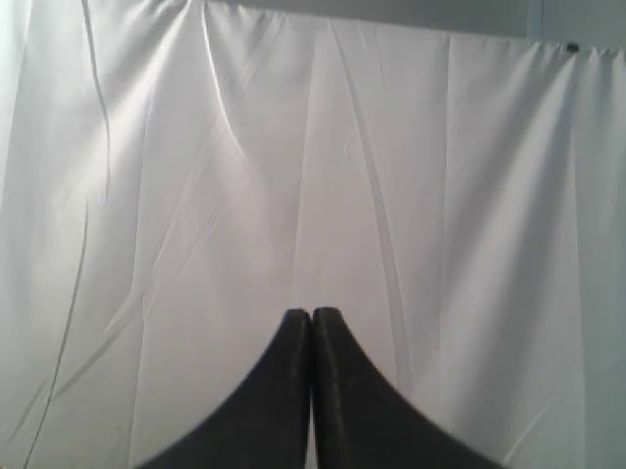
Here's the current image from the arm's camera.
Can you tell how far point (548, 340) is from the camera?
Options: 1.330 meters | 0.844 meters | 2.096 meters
0.844 meters
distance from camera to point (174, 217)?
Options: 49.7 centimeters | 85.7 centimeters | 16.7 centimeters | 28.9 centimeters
85.7 centimeters
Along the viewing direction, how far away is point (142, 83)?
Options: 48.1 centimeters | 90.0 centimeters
90.0 centimeters
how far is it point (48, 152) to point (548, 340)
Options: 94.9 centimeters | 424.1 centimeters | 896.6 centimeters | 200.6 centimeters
94.9 centimeters
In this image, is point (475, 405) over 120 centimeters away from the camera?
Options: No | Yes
No
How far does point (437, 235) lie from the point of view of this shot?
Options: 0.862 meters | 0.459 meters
0.862 meters
